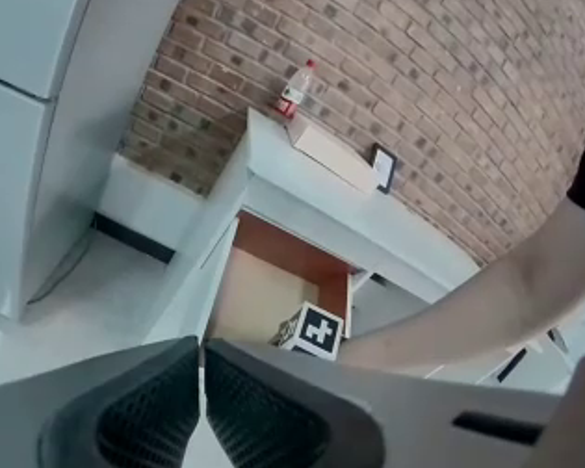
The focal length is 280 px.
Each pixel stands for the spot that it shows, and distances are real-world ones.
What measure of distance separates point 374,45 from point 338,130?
318 mm

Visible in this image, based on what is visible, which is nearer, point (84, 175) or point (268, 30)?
point (84, 175)

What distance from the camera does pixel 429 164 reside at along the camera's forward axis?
1.14 m

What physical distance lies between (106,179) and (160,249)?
0.39 metres

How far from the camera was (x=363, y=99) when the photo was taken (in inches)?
37.60

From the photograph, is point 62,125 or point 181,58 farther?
point 181,58

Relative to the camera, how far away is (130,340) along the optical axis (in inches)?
33.02

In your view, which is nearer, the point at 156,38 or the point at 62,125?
the point at 62,125

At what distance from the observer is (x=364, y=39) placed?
84.5 cm

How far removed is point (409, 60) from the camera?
0.91m

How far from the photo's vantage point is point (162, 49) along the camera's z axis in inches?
28.64

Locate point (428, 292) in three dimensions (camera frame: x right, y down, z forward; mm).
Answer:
(326, 139, 686)

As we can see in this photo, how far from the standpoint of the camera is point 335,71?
886mm

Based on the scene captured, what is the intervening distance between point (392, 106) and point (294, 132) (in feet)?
1.53

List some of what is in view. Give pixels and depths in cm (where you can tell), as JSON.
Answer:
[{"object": "brick wall", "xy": [435, 32]}, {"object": "tall grey cabinet", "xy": [47, 13], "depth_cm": 20.3}]

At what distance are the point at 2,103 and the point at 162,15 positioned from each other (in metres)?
0.51

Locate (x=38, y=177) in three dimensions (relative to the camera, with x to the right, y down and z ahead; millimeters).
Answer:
(-447, -97, 353)

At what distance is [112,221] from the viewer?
3.279 ft
